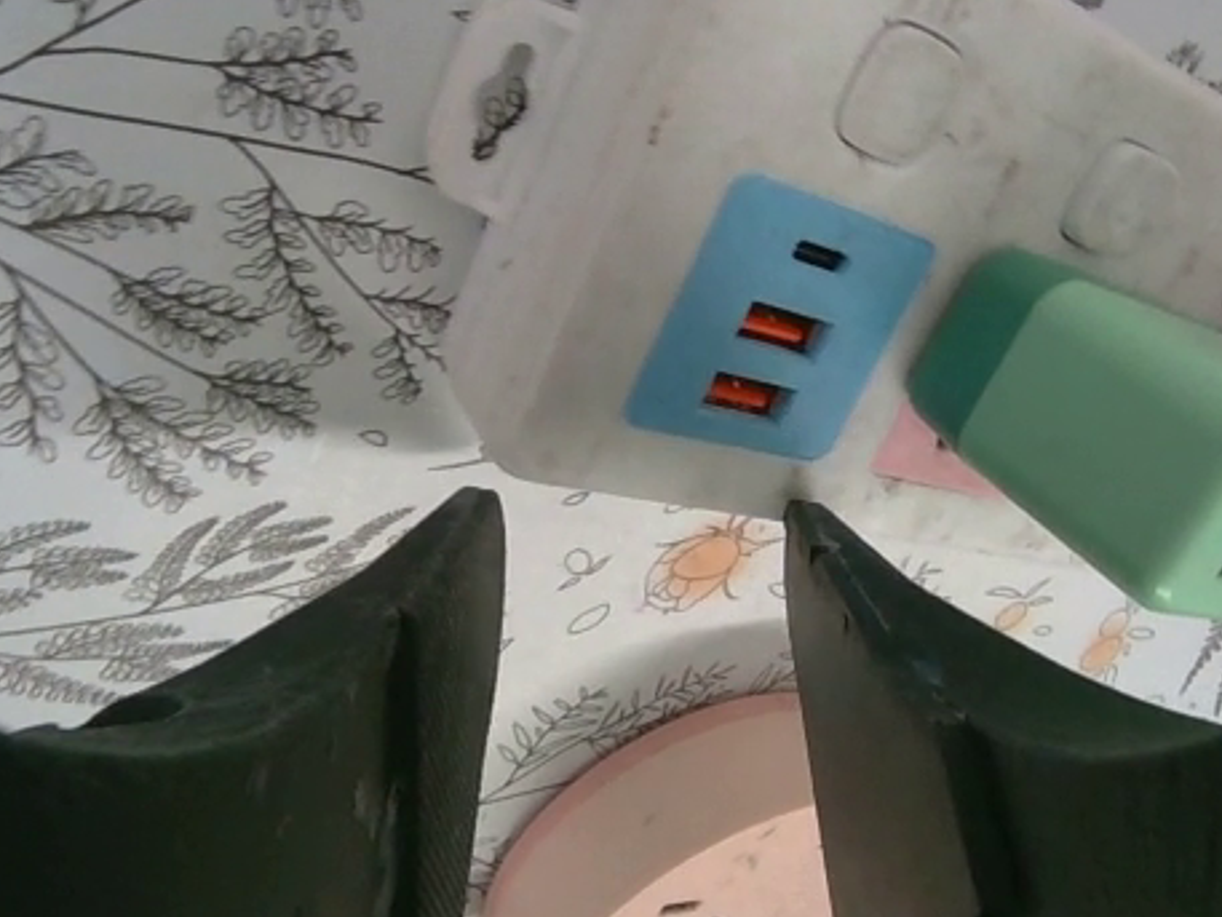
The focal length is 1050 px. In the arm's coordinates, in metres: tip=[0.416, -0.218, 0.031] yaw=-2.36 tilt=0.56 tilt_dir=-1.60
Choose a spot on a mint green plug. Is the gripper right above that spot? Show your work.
Mint green plug: pixel (1204, 477)
Spot straight below the gripper: (585, 443)
Error right in the image ≈ 0.039 m
Error up in the image ≈ 0.029 m, ignoring height (the point only appears below the landing spot because of the viewpoint)
Image right, in the arm's axes = (cos(yaw), sin(yaw)) = (cos(-2.36), sin(-2.36)) = (-0.710, -0.704)
Image up, in the arm's axes = (-sin(yaw), cos(yaw)) = (0.704, -0.710)
Move = error right · image right + error up · image up = 0.039 · (-0.710, -0.704) + 0.029 · (0.704, -0.710) = (-0.007, -0.048) m
Goal = tip + move = (0.416, -0.218) + (-0.007, -0.048) = (0.409, -0.266) m
Length of the move = √((-0.007)² + (-0.048)²) = 0.049 m
Lined up (within 0.02 m)? 0.049 ≥ 0.02, so no
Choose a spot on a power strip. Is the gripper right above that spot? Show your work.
Power strip: pixel (798, 81)
Spot straight below the gripper: (585, 443)
Error right in the image ≈ 0.012 m
Error up in the image ≈ 0.062 m
Image right, in the arm's axes = (cos(yaw), sin(yaw)) = (cos(-2.36), sin(-2.36)) = (-0.710, -0.704)
Image up, in the arm's axes = (-sin(yaw), cos(yaw)) = (0.704, -0.710)
Move = error right · image right + error up · image up = 0.012 · (-0.710, -0.704) + 0.062 · (0.704, -0.710) = (0.035, -0.052) m
Goal = tip + move = (0.416, -0.218) + (0.035, -0.052) = (0.451, -0.270) m
Length of the move = √(0.035² + (-0.052)²) = 0.063 m
Lined up (within 0.02 m)? 0.063 ≥ 0.02, so no
